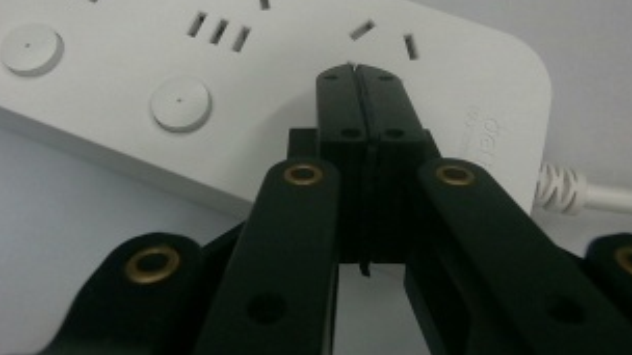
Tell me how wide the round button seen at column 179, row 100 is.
The round button seen at column 179, row 100 has a width of 0.015 m.
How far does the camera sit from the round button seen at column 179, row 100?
Relative to the camera, the round button seen at column 179, row 100 sits at a depth of 0.113 m.
